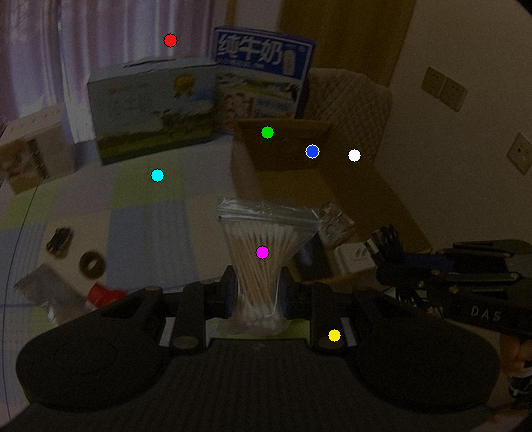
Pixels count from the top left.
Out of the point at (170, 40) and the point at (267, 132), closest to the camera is the point at (267, 132).
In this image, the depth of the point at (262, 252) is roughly 0.16 m.
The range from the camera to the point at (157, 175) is 0.48 m.
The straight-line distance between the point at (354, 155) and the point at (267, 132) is 0.17 m.
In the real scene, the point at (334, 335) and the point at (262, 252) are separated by 0.10 m, point to point.
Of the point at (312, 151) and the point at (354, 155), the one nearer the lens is the point at (354, 155).
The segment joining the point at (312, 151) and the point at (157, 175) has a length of 0.34 m.
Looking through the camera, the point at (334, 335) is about 0.06 m away.
